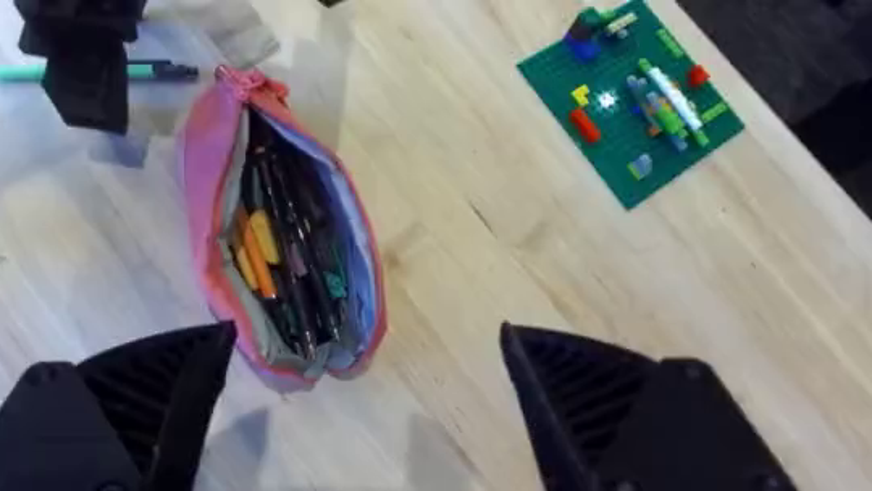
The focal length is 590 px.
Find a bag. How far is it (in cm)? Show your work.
Pixel: (283, 243)
Edges: (235, 67), (319, 376)
Apparent span = sqrt((319 - 235)**2 + (376 - 67)**2) = 320 px
True span ~ 20.4 cm
Distance = focal length * true span / apparent span = 590 * 20.4 / 320 = 37.6 cm
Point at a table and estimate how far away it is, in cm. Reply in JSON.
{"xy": [517, 307], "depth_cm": 46.3}
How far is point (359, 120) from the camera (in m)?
0.481
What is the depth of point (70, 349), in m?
0.399
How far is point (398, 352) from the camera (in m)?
0.437
